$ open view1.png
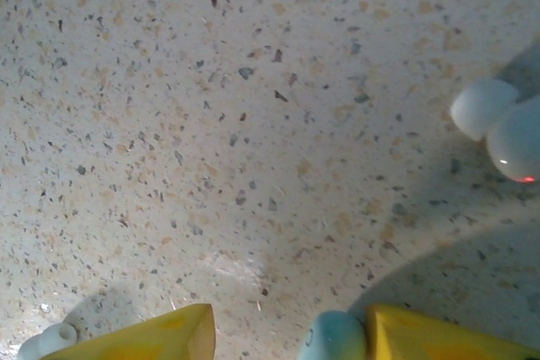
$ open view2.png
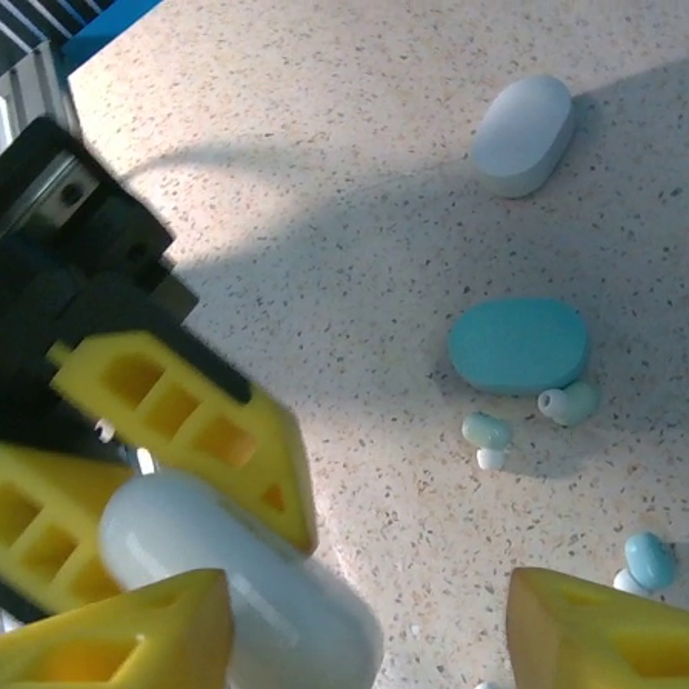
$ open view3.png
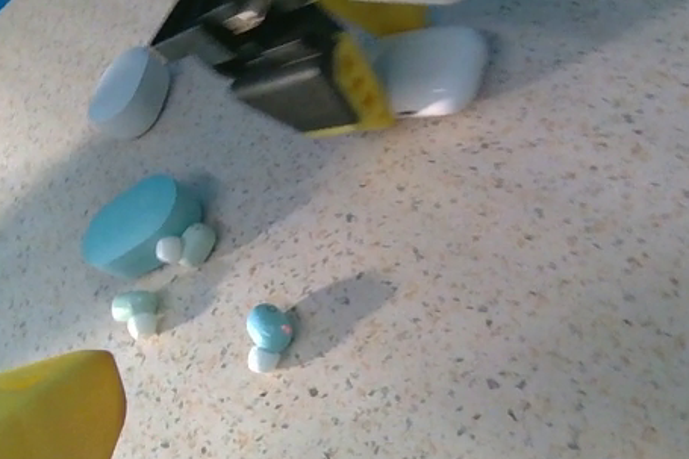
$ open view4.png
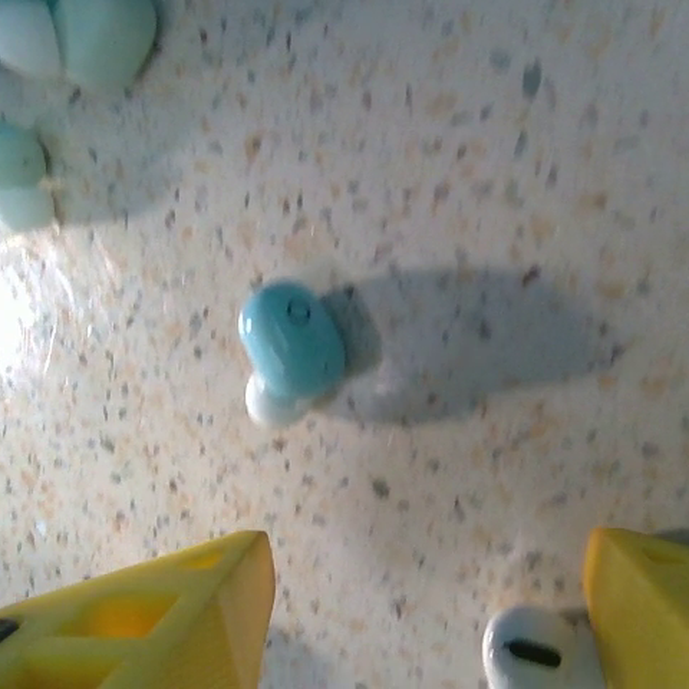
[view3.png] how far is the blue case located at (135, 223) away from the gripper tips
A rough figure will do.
Around 23 centimetres.
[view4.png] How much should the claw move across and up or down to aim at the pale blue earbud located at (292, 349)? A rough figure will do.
2 centimetres to the left / 3 centimetres up.
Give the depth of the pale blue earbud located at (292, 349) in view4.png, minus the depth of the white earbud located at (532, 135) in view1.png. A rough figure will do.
3 centimetres.
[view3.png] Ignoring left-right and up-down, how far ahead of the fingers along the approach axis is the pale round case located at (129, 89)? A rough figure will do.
Around 26 centimetres.
